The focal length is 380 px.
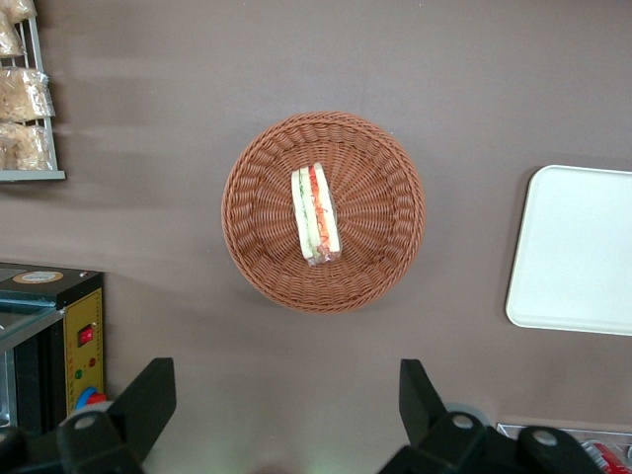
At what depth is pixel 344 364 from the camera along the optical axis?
659 millimetres

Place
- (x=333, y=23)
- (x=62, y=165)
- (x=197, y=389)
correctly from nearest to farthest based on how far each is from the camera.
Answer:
(x=333, y=23), (x=62, y=165), (x=197, y=389)

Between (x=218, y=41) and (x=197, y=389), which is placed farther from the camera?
(x=197, y=389)

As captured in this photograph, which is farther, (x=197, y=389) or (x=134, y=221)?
(x=197, y=389)

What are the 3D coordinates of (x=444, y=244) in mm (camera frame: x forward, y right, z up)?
(618, 204, -4)

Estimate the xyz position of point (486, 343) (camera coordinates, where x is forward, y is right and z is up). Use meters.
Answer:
(0.650, 0.286, -0.172)

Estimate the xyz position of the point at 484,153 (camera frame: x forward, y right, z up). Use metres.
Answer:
(0.590, 0.256, 0.137)

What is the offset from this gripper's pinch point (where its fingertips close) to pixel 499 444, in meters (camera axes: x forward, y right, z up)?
(-0.062, 0.060, -0.002)

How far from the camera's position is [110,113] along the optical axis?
580mm

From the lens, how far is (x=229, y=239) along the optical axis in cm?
56.3

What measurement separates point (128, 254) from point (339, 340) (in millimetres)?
376

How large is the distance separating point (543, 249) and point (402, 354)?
11.31 inches

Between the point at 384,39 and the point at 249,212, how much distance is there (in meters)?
0.325

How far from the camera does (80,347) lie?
1.880 ft

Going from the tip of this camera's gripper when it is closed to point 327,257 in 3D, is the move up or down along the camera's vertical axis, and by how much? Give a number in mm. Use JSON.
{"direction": "up", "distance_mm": 33}

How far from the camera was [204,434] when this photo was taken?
0.686m

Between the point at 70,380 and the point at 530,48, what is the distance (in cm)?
83.2

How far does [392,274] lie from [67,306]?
18.33 inches

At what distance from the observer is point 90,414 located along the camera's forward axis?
10.8 cm

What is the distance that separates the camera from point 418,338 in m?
0.649

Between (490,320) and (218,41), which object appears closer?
(218,41)

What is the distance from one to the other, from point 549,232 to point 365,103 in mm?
358

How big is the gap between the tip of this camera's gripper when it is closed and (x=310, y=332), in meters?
0.495

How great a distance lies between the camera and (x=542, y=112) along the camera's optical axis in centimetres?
57.7

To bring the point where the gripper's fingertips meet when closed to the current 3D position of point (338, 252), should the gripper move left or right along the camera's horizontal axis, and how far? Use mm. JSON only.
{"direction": "right", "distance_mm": 37}

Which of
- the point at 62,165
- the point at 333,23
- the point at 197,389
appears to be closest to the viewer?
the point at 333,23

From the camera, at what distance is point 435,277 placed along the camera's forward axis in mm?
629
